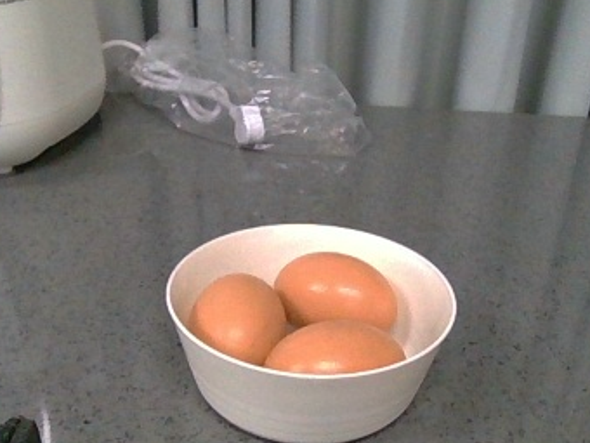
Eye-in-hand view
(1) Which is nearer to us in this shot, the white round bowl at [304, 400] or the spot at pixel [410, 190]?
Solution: white round bowl at [304, 400]
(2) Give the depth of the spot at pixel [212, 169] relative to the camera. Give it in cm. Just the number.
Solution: 53.4
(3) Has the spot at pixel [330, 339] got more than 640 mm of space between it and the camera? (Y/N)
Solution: N
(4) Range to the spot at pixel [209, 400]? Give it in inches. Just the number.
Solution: 10.8
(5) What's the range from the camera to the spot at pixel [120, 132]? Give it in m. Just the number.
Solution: 0.598
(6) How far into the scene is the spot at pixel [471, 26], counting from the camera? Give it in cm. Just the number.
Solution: 68.4
